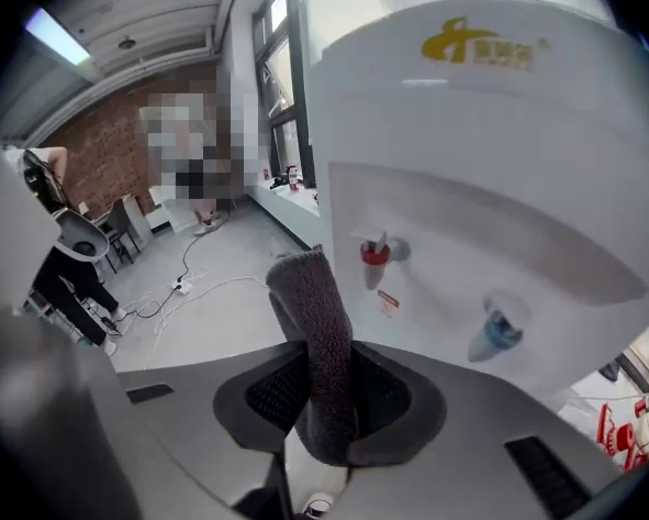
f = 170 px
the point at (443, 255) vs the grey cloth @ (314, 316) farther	the point at (443, 255)
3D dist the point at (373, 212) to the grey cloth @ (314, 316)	107 mm
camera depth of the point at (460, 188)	77 mm
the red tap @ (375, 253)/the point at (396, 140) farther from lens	the red tap @ (375, 253)
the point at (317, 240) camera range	1081 mm
